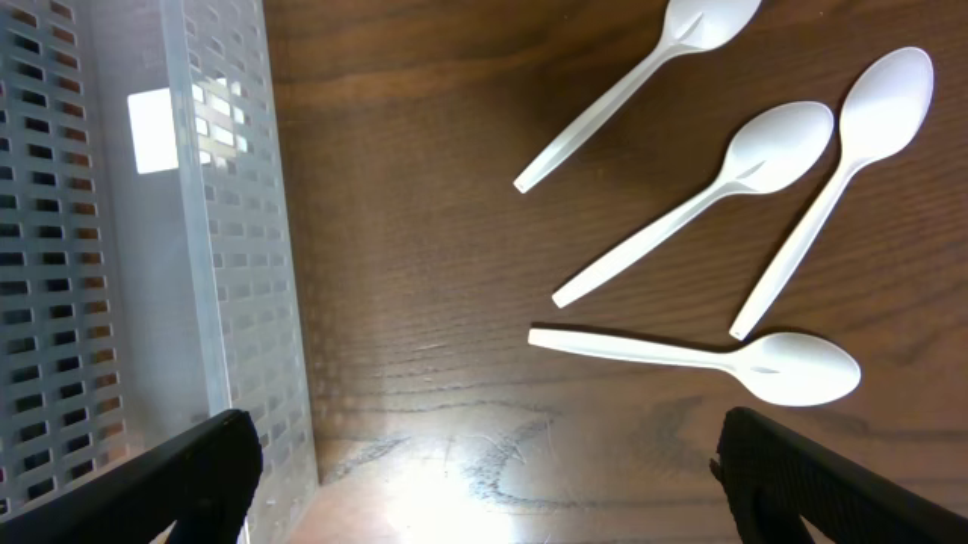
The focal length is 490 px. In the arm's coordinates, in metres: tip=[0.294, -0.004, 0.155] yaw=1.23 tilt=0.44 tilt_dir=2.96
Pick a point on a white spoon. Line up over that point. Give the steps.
White spoon: at (888, 98)
Where the gripper would land: (505, 338)
Gap right in the image ≈ 0.188 m
Gap up in the image ≈ 0.121 m
Image right, in the arm's axes = (cos(yaw), sin(yaw)) = (cos(1.23), sin(1.23)) = (0.334, 0.942)
Image up, in the arm's axes = (-sin(yaw), cos(yaw)) = (-0.942, 0.334)
Move = gap right · image right + gap up · image up = 0.188 · (0.334, 0.942) + 0.121 · (-0.942, 0.334) = (-0.051, 0.218) m
Target = tip + move = (0.294, -0.004) + (-0.051, 0.218) = (0.243, 0.214) m
Distance to move = √((-0.051)² + 0.218²) = 0.224 m
Already lined up (within 0.02 m)? 0.224 ≥ 0.02, so no
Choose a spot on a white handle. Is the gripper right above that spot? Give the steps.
White handle: at (781, 269)
Where the gripper would land: (505, 338)
Gap right in the image ≈ 0.140 m
Gap up in the image ≈ 0.037 m
Image right, in the arm's axes = (cos(yaw), sin(yaw)) = (cos(1.23), sin(1.23)) = (0.334, 0.942)
Image up, in the arm's axes = (-sin(yaw), cos(yaw)) = (-0.942, 0.334)
Move = gap right · image right + gap up · image up = 0.140 · (0.334, 0.942) + 0.037 · (-0.942, 0.334) = (0.012, 0.144) m
Target = tip + move = (0.294, -0.004) + (0.012, 0.144) = (0.306, 0.140) m
Distance to move = √(0.012² + 0.144²) = 0.144 m
Lined up (within 0.02 m)? 0.144 ≥ 0.02, so no
